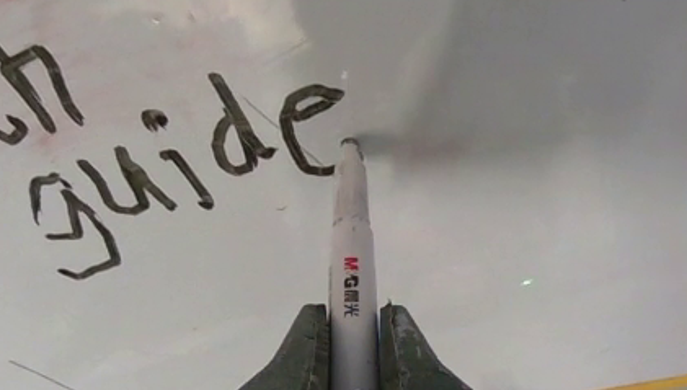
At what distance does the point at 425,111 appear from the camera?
0.557ft

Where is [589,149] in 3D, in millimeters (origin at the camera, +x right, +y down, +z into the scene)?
(62, -11, 175)

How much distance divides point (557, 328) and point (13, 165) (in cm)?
16.5

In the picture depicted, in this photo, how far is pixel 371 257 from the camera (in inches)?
5.72

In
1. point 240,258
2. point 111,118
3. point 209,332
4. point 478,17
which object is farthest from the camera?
point 209,332

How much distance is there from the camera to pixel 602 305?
21.2 centimetres

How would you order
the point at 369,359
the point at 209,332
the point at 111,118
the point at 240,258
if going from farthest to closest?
the point at 209,332
the point at 240,258
the point at 111,118
the point at 369,359

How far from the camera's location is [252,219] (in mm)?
194

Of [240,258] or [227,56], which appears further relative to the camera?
[240,258]

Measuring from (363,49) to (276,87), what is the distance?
0.074ft

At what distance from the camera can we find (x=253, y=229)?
0.196 metres

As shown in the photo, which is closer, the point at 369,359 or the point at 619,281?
the point at 369,359

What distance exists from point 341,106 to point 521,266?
74mm

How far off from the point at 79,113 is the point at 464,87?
0.093m

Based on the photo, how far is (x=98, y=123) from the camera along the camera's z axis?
17.6 cm

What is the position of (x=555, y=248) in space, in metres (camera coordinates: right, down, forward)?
(0.060, 0.015, 0.197)

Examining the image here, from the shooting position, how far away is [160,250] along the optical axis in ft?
0.666

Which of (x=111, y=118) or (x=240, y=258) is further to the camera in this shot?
(x=240, y=258)

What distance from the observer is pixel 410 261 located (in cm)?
20.2

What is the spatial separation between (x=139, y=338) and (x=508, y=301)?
4.69 inches

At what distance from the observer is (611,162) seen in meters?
0.177

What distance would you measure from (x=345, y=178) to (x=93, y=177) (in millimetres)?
69

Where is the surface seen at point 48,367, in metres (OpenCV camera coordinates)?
(-0.101, 0.060, 0.240)
